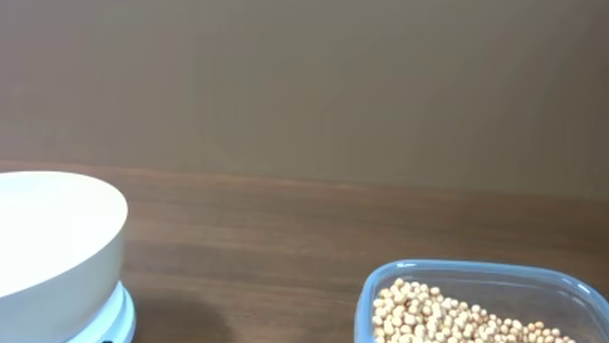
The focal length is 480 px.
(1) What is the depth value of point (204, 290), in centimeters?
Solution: 42 cm
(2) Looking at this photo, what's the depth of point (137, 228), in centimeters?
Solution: 52 cm
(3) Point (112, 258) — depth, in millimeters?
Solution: 312 mm
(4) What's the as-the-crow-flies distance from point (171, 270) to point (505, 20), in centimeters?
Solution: 44 cm
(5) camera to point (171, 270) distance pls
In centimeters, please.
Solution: 45 cm
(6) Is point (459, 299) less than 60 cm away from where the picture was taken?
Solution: yes
